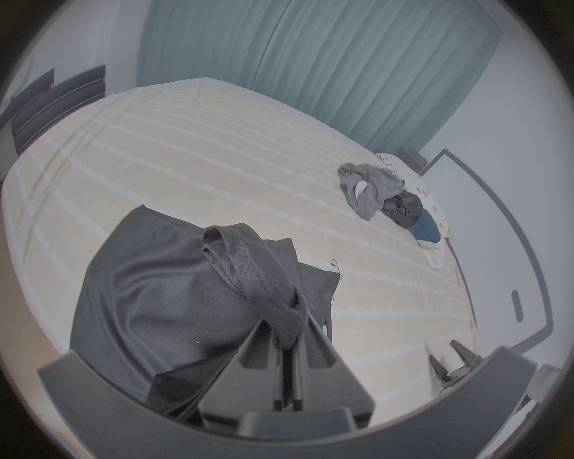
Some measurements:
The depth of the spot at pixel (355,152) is 78 cm.
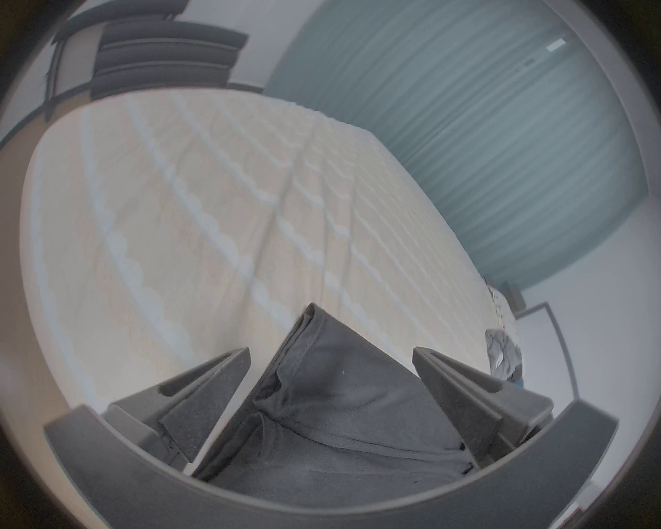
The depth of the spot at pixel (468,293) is 60 cm.
